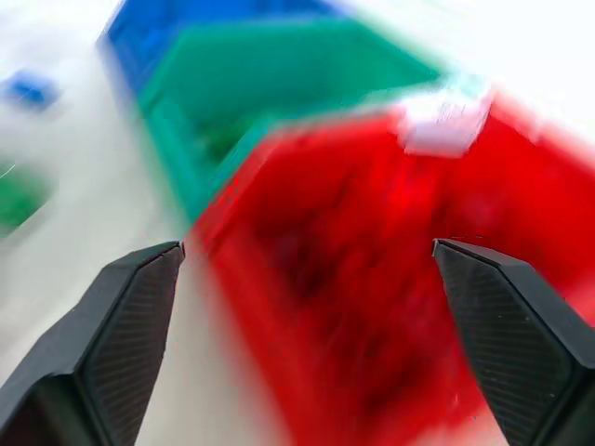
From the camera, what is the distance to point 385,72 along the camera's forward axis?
0.256 metres

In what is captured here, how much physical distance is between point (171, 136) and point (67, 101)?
14.2 centimetres

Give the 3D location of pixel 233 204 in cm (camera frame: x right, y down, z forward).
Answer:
(-2.5, -0.7, 15.9)

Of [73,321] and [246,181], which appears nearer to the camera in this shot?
[73,321]

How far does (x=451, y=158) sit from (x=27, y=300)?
9.04 inches

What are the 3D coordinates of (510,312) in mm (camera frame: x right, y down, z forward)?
(41, 17, 69)

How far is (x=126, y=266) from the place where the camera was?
0.075 metres

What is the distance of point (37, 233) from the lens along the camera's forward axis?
7.79 inches

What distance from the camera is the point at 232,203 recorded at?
0.520 feet

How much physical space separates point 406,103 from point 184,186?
0.394 feet

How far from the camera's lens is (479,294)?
80 millimetres

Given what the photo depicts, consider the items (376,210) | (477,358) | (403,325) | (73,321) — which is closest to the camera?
(73,321)

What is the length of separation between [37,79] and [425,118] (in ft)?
1.027

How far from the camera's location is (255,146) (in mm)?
155

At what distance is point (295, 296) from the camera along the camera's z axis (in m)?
0.154

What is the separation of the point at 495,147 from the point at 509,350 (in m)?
0.161

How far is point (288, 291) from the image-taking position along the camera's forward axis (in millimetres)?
155

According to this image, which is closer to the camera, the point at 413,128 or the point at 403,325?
the point at 403,325

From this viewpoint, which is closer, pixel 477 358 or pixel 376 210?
pixel 477 358

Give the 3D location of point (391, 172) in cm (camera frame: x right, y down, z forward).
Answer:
(5.0, -2.5, 18.5)

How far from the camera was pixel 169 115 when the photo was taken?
216 millimetres

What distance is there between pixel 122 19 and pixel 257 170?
234mm

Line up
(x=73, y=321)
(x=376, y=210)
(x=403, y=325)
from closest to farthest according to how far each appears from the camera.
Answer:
(x=73, y=321) → (x=403, y=325) → (x=376, y=210)
